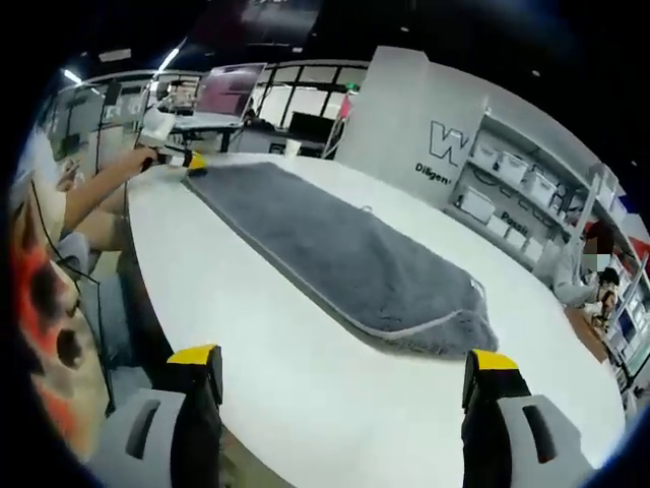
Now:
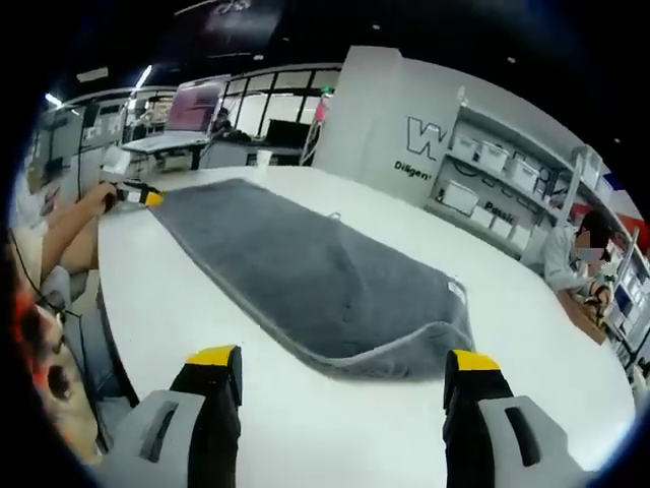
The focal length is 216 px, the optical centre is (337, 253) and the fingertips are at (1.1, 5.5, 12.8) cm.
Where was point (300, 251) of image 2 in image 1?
[337, 236]
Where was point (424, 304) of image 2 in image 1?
[450, 294]
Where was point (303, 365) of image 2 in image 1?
[346, 332]
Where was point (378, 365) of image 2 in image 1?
[416, 341]
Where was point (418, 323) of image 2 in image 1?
[447, 309]
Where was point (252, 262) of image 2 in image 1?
[293, 240]
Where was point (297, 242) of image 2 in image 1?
[334, 227]
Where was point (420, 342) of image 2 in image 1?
[452, 325]
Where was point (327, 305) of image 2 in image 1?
[366, 284]
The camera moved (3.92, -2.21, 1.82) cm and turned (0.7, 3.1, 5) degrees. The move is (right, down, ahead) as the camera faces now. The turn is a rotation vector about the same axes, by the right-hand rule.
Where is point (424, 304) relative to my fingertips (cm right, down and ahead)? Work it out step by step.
Match in image 1: (450, 294)
Lens distortion: large, but it has little effect on this depth
With the camera's turn undone = (450, 294) rotated by (-0.7, -3.1, -5) degrees = (439, 286)
Shift in y = 286 - 304 = -18 px
Pixels from centre = 286 - 253 = 33 px
Depth = (focal length * move down - pixels from centre * move ahead) / shift = (216 * (-2.21) - 33 * 1.82) / (-18) = (-477.36 - 60.06) / (-18) = -537.42 / (-18) = 29.9 cm
Right of the camera ~ 13.0 cm
Down from the camera ~ 7.6 cm
From the fingertips = (right, down, depth) - fingertips = (13.0, 7.6, 29.9) - (1.1, 5.5, 12.8) = (11.9, 2.1, 17.1) cm
Between the fingers? no
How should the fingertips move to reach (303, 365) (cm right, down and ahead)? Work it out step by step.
Match in image 1: (346, 332)
Lens distortion: too large to triangulate
Estimated depth ~ 18.2 cm
Right of the camera ~ -3.2 cm
Down from the camera ~ 10.5 cm
From the fingertips = (right, down, depth) - fingertips = (-3.2, 10.5, 18.2) - (1.1, 5.5, 12.8) = (-4.3, 5.0, 5.4) cm
Between the fingers? no
